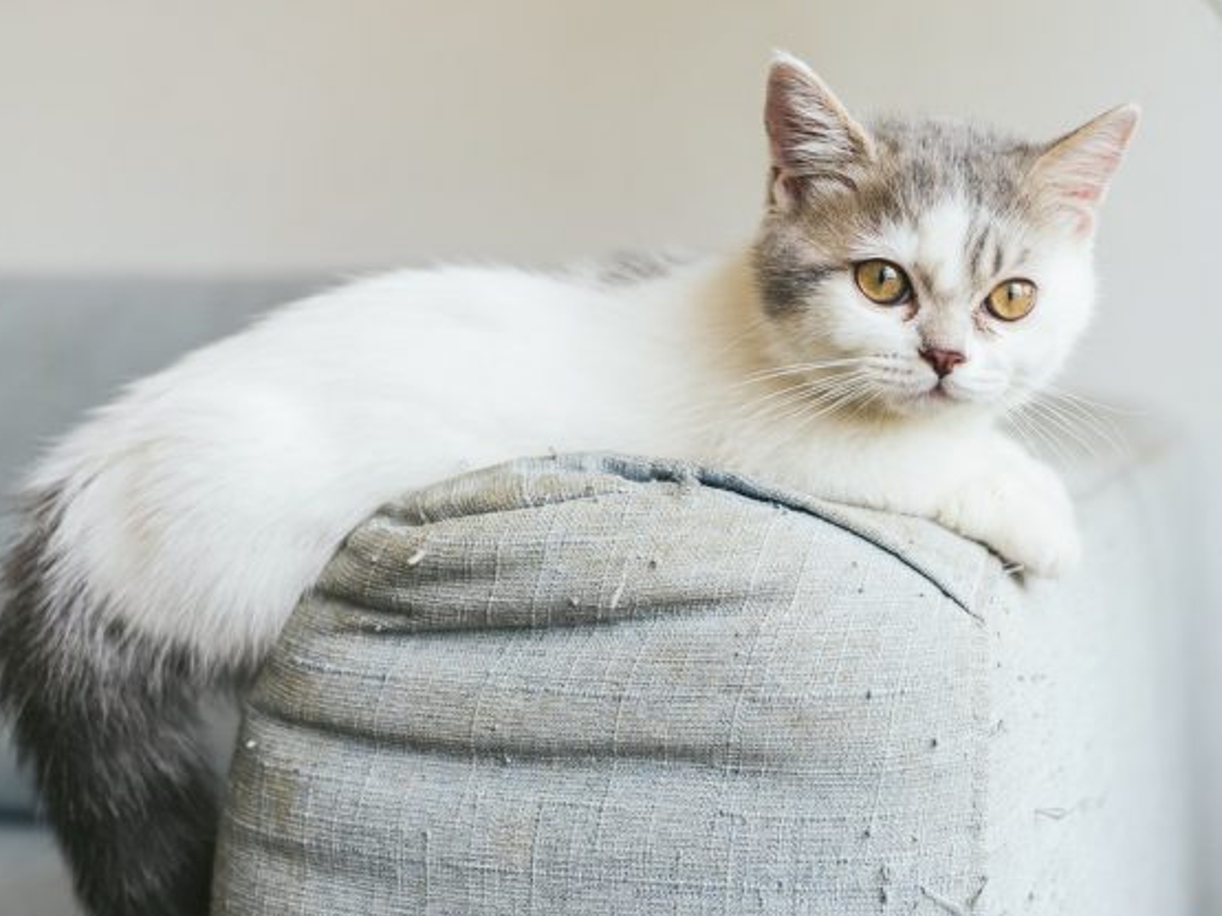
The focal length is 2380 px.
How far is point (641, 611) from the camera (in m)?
0.65
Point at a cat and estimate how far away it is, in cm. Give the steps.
Position in the image: (485, 379)
Edge pixels: (7, 723), (1135, 126)
Apparent size = sqrt((1135 - 7)^2 + (723 - 126)^2) = 1276 px
True size: about 40.9 cm
Depth = focal length * true size / apparent size = 2380 * 40.9 / 1276 = 76.3 cm
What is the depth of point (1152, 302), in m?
1.21
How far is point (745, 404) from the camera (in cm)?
77.2
